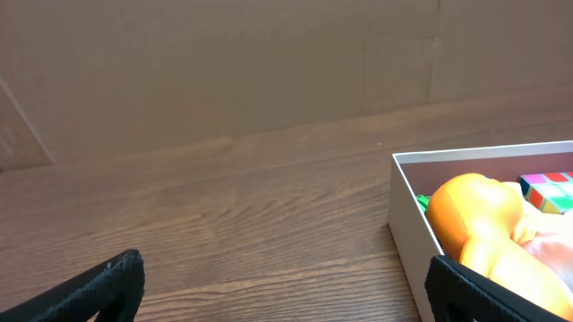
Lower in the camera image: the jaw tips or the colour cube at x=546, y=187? the jaw tips
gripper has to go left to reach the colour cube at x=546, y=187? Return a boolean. false
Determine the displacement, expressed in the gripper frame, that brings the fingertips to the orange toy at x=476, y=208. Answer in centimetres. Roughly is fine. 15 cm right, 6 cm down, 11 cm forward
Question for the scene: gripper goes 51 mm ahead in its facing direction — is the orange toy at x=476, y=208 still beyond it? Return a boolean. true
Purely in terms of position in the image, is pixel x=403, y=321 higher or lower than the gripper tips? lower
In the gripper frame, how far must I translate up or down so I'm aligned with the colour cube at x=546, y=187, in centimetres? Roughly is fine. 7 cm down
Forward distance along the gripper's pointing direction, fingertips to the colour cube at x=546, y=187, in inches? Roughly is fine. 7 in
